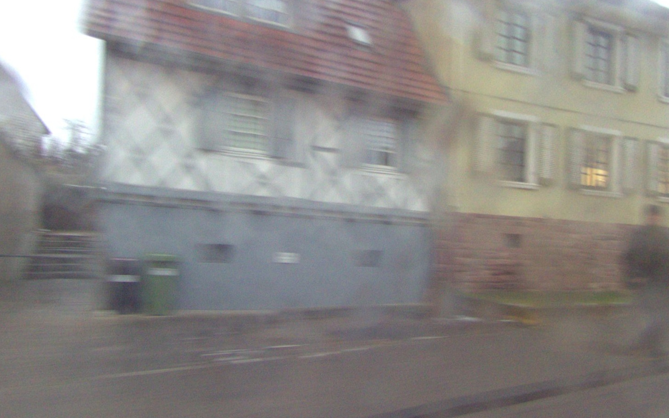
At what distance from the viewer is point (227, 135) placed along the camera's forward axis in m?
9.00

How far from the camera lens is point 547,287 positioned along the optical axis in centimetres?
1205

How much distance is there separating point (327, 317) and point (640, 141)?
36.6ft

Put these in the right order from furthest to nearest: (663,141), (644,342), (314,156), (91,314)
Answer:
(663,141) > (314,156) > (91,314) > (644,342)

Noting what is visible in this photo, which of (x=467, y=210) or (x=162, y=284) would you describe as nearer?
(x=162, y=284)

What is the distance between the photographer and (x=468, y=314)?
28.1 ft

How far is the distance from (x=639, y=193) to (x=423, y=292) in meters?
7.60

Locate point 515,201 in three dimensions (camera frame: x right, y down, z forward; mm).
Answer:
(4497, -155, 11829)

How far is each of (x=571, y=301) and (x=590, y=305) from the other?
0.46 m

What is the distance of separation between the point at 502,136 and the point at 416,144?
2.91 m

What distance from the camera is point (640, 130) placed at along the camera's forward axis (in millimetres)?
13787

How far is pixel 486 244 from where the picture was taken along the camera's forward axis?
11.3 metres

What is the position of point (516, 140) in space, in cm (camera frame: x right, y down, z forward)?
(474, -170, 1248)

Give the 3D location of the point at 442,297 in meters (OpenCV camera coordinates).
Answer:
(2.41, 1.91, 10.32)

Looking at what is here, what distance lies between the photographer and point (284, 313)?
877 centimetres

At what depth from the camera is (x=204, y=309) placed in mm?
8363

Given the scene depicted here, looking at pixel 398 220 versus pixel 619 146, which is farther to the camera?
pixel 619 146

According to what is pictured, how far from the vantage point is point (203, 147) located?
28.0 ft

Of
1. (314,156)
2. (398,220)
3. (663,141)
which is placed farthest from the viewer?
(663,141)

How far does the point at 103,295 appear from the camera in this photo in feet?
25.6

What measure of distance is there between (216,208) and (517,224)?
24.6ft

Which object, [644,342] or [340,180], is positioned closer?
[644,342]

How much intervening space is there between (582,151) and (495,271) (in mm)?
4613
